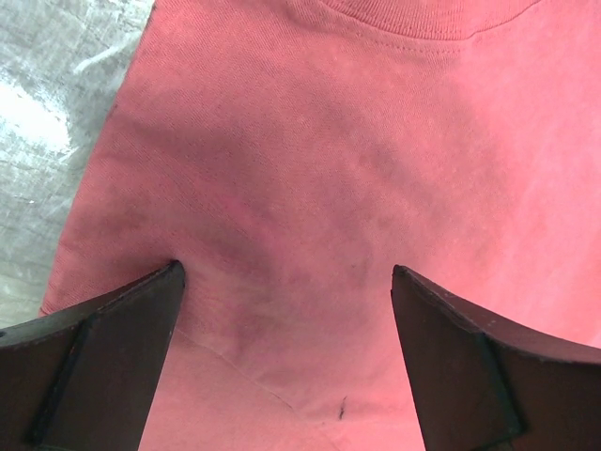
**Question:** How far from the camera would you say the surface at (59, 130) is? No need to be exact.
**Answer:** About 12cm

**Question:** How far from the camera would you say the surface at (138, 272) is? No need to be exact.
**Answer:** About 15cm

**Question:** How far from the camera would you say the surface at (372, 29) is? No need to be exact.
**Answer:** About 13cm

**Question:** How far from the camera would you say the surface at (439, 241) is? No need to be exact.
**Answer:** About 19cm

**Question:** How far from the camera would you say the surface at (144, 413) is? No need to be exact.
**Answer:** About 12cm

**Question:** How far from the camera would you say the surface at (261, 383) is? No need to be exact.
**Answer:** About 19cm

